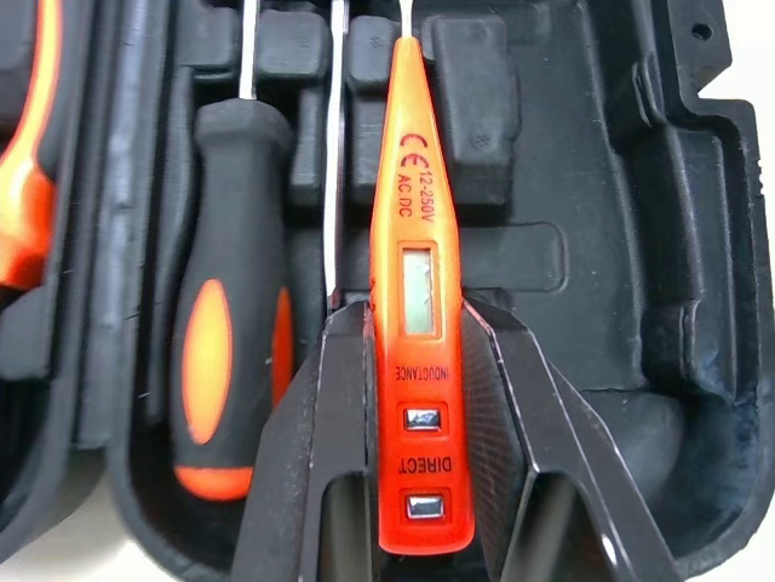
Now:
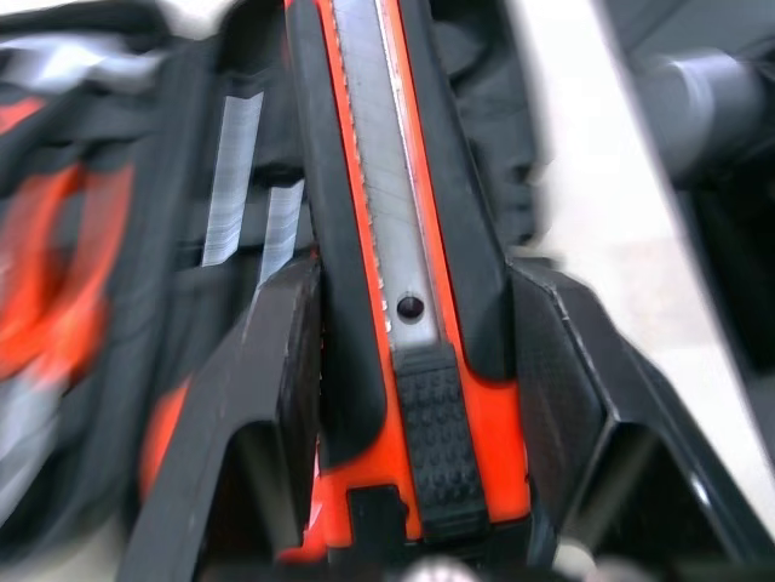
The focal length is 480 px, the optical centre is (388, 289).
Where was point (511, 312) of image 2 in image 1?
on the gripper
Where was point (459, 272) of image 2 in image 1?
moved
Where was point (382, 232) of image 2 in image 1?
moved
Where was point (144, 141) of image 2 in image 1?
out of view
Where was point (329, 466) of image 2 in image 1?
moved
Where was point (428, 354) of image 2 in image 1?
moved
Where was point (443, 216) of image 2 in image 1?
moved
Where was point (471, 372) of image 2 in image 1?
moved
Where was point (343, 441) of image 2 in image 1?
moved
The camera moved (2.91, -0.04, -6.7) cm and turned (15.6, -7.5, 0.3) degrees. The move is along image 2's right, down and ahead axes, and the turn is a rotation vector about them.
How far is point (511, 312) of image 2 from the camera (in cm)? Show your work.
In image 1: it moves with the camera, so can't triangulate
Depth ≈ 8.4 cm
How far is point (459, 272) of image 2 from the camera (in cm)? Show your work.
In image 1: it moved, so can't triangulate
Depth ≈ 8.7 cm
